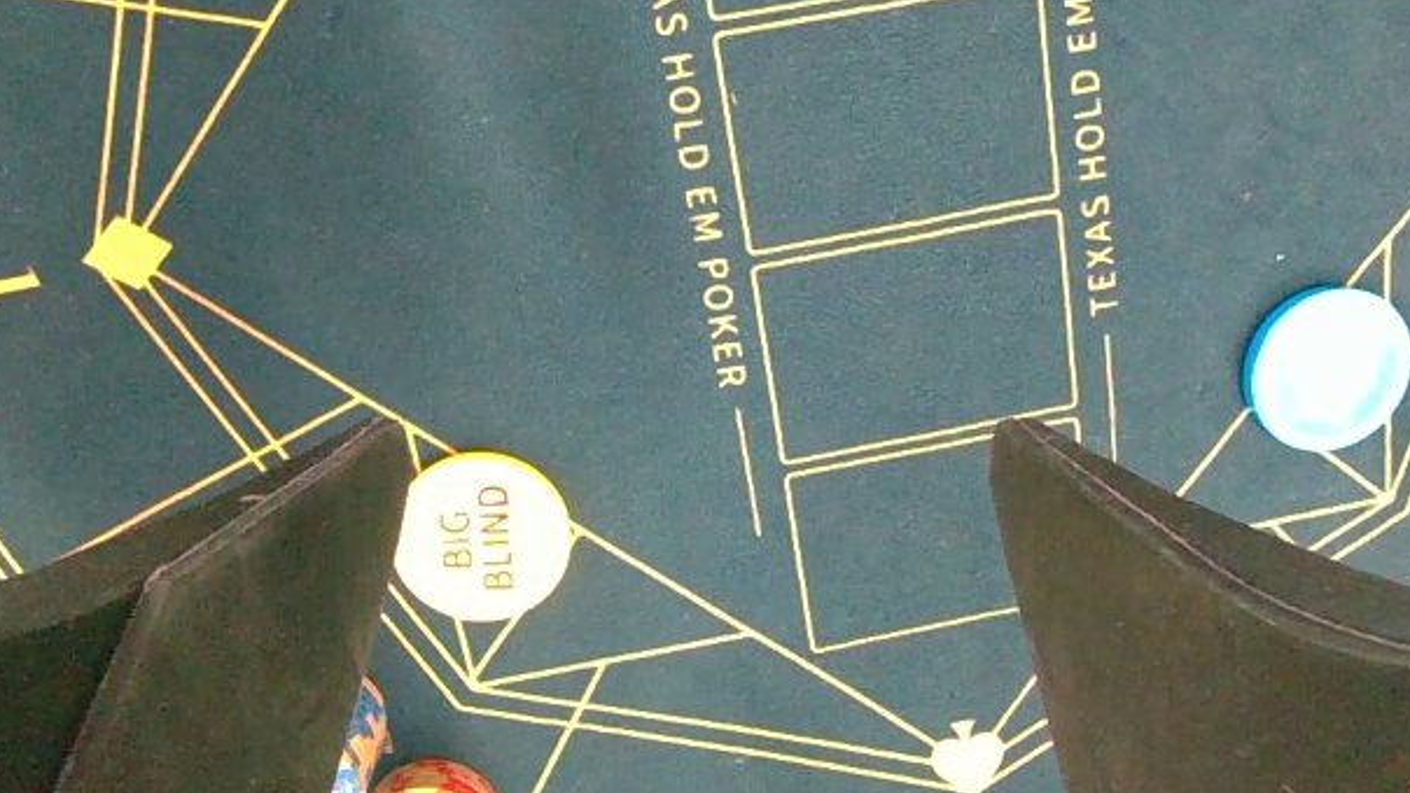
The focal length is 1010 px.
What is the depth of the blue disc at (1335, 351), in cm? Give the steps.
Actual size ≈ 5.1 cm
Edge pixels: (1288, 447), (1366, 290)
Size in pixels = √((1366 - 1288)² + (447 - 290)²) = 175 px
Depth = focal length × actual size / size in pixels = 1010 × 5.1 / 175 = 29.4 cm
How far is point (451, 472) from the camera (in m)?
0.28
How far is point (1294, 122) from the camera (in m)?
0.28
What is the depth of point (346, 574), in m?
0.12
